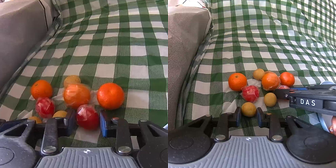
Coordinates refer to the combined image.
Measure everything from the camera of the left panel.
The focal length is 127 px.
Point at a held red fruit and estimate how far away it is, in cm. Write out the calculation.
Position in the image: (88, 116)
Opposite edges: (87, 104), (88, 130)
Apparent size = √((88 − 87)² + (130 − 104)²) = 26 px
Real size ≈ 2.9 cm
Depth = focal length × real size / apparent size = 127 × 2.9 / 26 = 14.2 cm
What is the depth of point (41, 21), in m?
0.330
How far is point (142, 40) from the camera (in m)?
0.250
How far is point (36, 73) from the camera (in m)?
0.268
